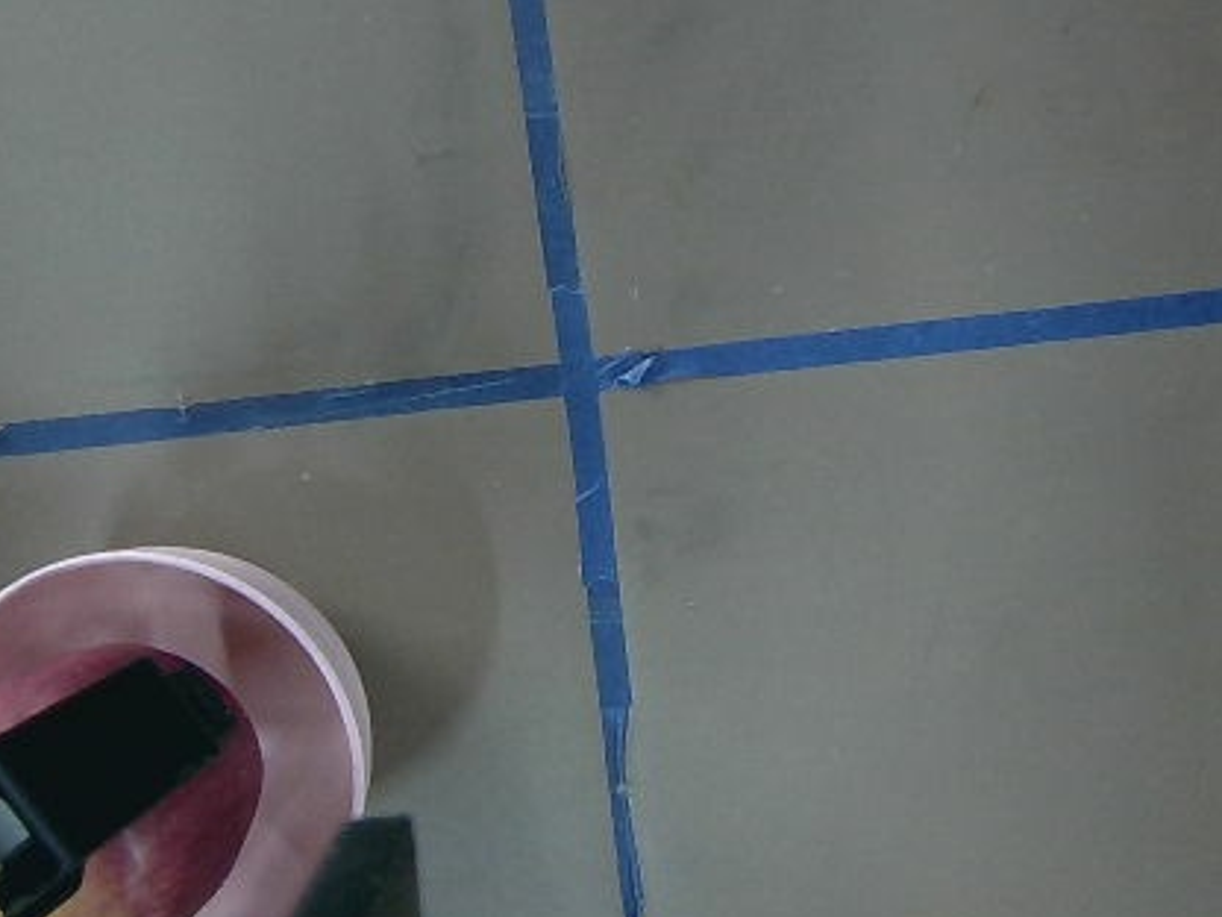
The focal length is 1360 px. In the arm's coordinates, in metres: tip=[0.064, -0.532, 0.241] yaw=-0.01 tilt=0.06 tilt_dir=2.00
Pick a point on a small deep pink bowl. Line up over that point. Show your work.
Small deep pink bowl: at (210, 609)
Spot straight below the gripper: (793, 509)
Gap right in the picture ≈ -0.169 m
Gap up in the picture ≈ -0.024 m
Picture right, in the arm's axes = (cos(yaw), sin(yaw)) = (cos(-0.01), sin(-0.01)) = (1.000, -0.010)
Picture up, in the arm's axes = (-sin(yaw), cos(yaw)) = (0.010, 1.000)
Move = gap right × picture right + gap up × picture up = -0.169 × (1.000, -0.010) + (-0.024) × (0.010, 1.000) = (-0.169, -0.022) m
Target = tip + move = (0.064, -0.532) + (-0.169, -0.022) = (-0.105, -0.554) m
Length of the move = √((-0.169)² + (-0.022)²) = 0.170 m
Already lined up (within 0.02 m)? 0.170 ≥ 0.02, so no
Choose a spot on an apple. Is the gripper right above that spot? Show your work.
Apple: at (165, 862)
Spot straight below the gripper: (793, 509)
Gap right in the picture ≈ -0.150 m
Gap up in the picture ≈ -0.067 m
Picture right, in the arm's axes = (cos(yaw), sin(yaw)) = (cos(-0.01), sin(-0.01)) = (1.000, -0.010)
Picture up, in the arm's axes = (-sin(yaw), cos(yaw)) = (0.010, 1.000)
Move = gap right × picture right + gap up × picture up = -0.150 × (1.000, -0.010) + (-0.067) × (0.010, 1.000) = (-0.151, -0.066) m
Target = tip + move = (0.064, -0.532) + (-0.151, -0.066) = (-0.087, -0.598) m
Length of the move = √((-0.151)² + (-0.066)²) = 0.165 m
Lined up (within 0.02 m)? 0.165 ≥ 0.02, so no
